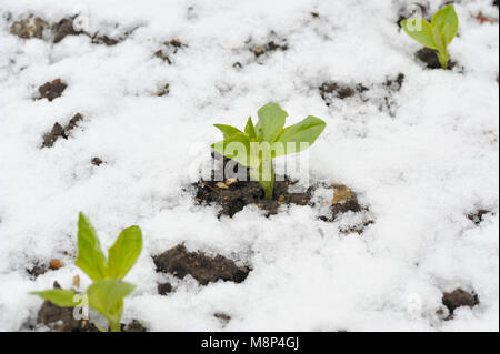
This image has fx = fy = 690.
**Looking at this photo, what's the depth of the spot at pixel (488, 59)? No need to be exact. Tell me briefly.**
Roughly 57 centimeters from the viewpoint.

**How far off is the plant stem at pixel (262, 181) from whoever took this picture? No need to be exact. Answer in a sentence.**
The camera is 47 centimeters from the plant stem at pixel (262, 181).

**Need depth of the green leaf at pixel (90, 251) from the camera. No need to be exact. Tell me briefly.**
Around 39 centimeters.

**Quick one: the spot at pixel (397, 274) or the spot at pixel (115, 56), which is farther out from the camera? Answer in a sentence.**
That's the spot at pixel (115, 56).

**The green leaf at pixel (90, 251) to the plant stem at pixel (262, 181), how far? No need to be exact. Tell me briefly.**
Best guess: 13 centimeters.

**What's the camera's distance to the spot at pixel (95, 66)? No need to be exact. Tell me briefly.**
Maybe 57 centimeters.

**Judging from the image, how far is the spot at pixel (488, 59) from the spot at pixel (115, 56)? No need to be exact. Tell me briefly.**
Close to 31 centimeters.

